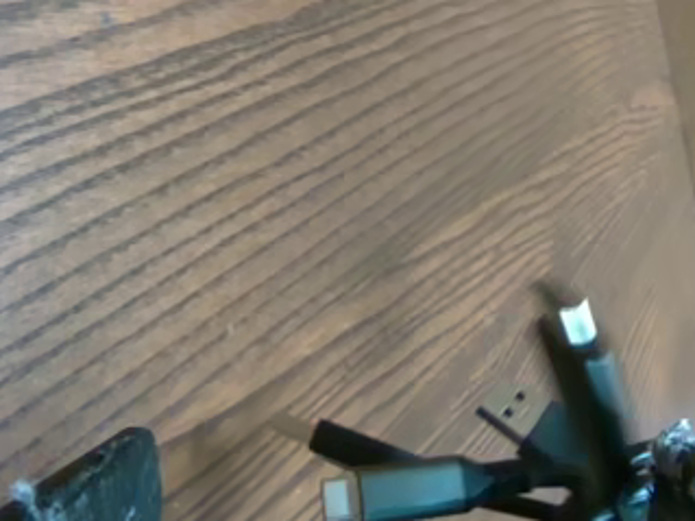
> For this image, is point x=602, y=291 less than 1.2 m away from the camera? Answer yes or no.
Yes.
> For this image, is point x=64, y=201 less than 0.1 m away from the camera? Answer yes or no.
No.
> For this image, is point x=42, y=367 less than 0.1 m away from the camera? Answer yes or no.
No.
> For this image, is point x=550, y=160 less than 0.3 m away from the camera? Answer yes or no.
No.
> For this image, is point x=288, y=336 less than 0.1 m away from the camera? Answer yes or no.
No.
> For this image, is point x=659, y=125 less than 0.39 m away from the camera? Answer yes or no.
No.
